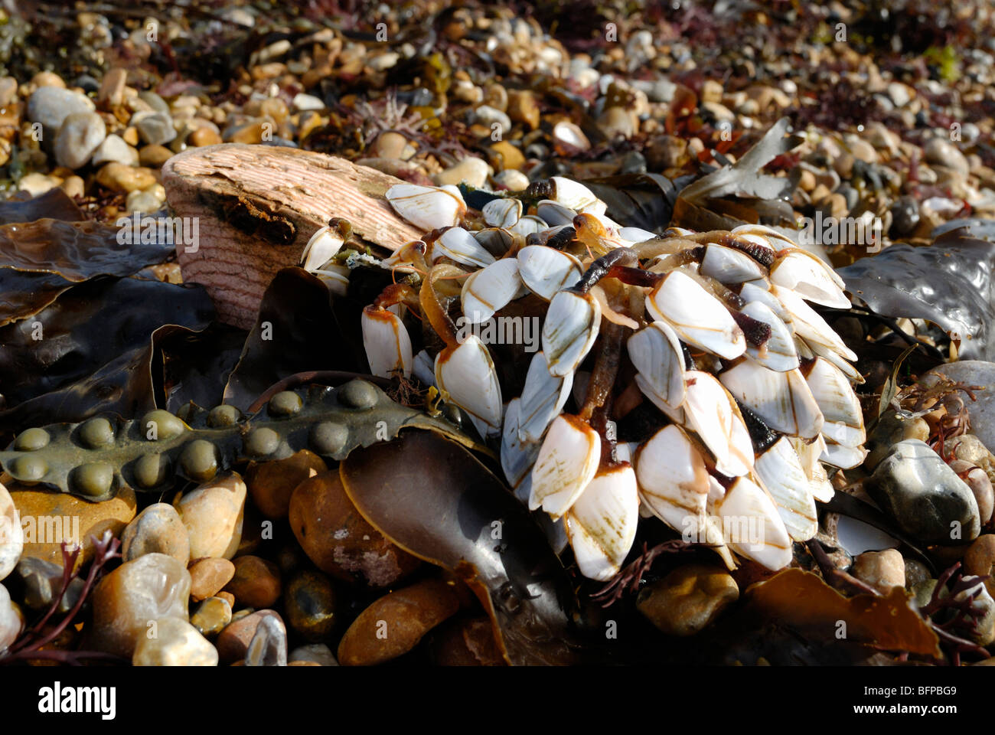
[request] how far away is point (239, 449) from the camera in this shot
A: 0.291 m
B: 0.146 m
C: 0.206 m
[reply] A
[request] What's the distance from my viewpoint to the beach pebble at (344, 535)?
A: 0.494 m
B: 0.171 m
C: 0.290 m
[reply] C
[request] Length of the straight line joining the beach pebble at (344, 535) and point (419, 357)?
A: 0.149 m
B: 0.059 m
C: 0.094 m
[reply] B
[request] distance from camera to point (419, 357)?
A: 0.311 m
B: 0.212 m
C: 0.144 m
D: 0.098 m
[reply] A
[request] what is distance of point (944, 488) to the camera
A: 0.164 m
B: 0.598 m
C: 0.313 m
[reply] C
